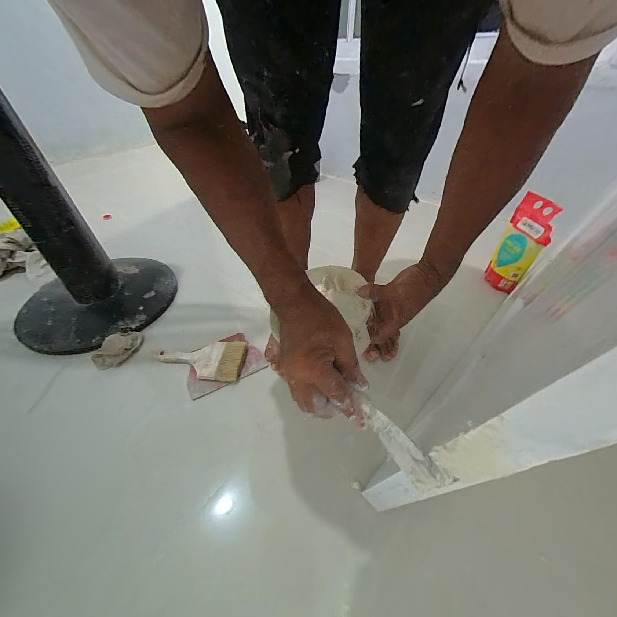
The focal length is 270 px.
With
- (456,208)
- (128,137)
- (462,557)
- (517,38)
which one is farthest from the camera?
(128,137)

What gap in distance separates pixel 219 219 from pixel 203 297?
61.0cm

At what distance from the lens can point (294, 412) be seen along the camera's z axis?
1.778 ft

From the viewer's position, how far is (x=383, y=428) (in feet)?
0.95

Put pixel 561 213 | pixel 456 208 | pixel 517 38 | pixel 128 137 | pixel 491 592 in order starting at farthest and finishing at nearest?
pixel 128 137 > pixel 561 213 > pixel 491 592 > pixel 456 208 > pixel 517 38

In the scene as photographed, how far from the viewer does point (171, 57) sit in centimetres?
21.8

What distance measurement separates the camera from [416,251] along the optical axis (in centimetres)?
80.8

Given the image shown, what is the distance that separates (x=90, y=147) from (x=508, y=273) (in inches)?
71.74

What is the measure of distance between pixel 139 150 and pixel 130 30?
175.3 centimetres

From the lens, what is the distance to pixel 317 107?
429mm

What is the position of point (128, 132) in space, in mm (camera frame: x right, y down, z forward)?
(-1010, -989, 1506)

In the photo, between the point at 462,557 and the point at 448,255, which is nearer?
the point at 448,255

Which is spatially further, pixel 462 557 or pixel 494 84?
pixel 462 557

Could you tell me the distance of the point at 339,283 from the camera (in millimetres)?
512

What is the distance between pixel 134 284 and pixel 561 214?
113.9 centimetres

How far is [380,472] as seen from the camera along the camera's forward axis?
17.92 inches

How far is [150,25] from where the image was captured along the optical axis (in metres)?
0.20

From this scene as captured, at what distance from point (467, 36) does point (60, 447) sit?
103.1cm

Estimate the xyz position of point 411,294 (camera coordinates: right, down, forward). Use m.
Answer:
(0.164, -0.022, 0.426)

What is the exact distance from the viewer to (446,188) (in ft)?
1.22

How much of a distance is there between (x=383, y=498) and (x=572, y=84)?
1.715ft

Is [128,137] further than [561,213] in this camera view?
Yes

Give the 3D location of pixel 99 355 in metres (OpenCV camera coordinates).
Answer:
(-0.460, 0.104, 0.591)
